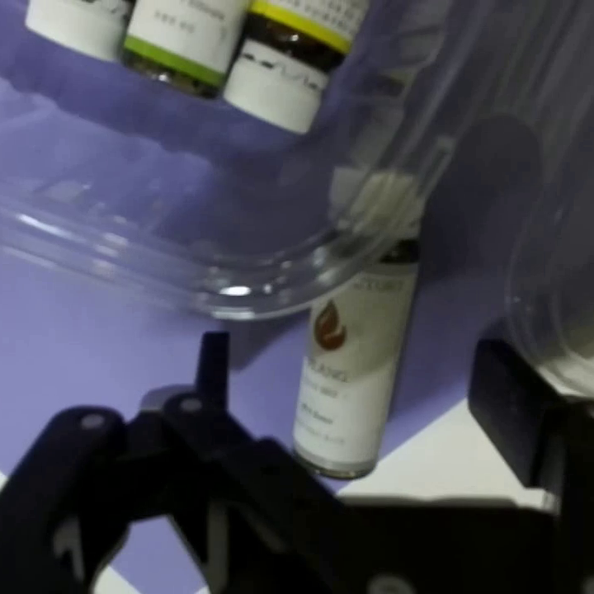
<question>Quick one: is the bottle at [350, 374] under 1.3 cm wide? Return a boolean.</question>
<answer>false</answer>
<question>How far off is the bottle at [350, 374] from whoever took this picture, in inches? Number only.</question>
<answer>6.3</answer>
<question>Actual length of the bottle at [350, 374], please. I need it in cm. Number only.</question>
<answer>5.9</answer>
